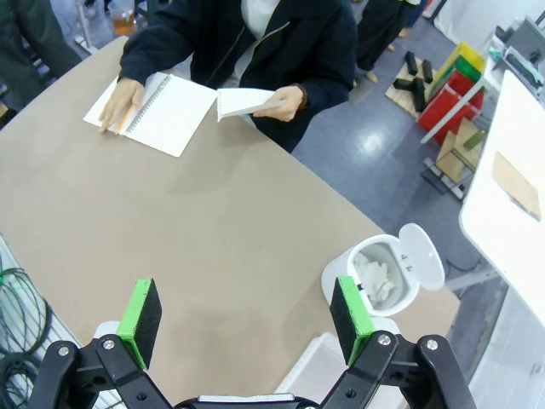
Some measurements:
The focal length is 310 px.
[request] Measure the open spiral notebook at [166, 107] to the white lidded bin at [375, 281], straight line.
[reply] 60.2 centimetres
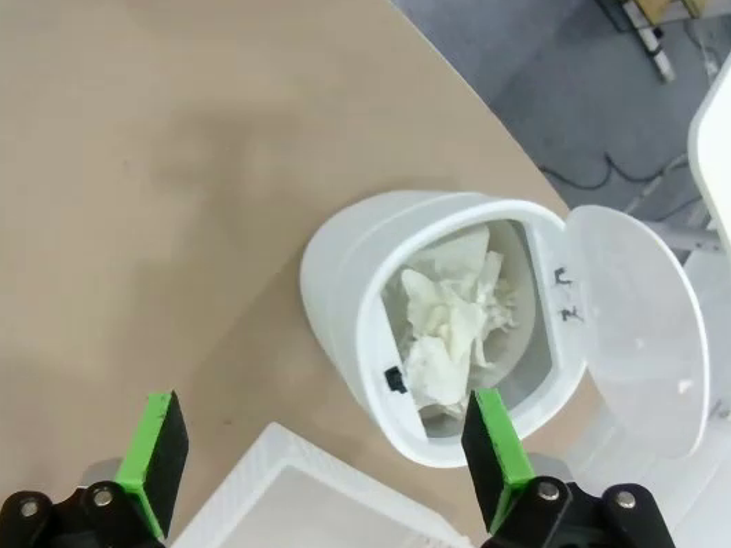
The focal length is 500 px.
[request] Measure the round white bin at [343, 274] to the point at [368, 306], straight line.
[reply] 3.9 centimetres
